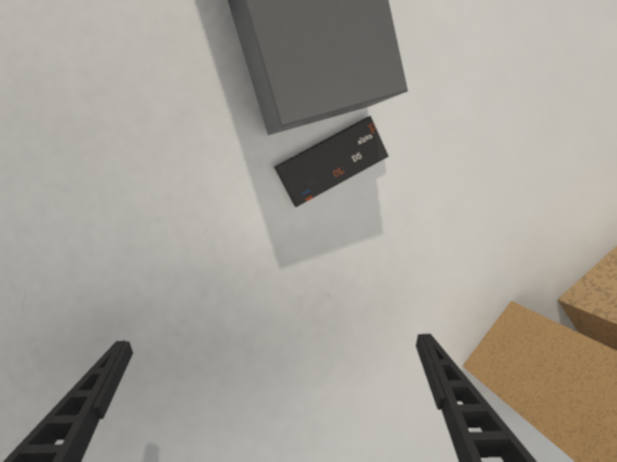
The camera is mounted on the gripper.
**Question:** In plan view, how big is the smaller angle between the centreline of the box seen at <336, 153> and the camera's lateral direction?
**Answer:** Roughly 27 deg

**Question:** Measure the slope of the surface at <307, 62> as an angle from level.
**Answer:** Roughly 0 deg

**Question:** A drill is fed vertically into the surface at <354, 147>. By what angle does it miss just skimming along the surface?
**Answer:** Roughly 90 deg

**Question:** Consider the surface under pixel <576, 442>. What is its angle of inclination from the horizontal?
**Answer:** Roughly 90 deg

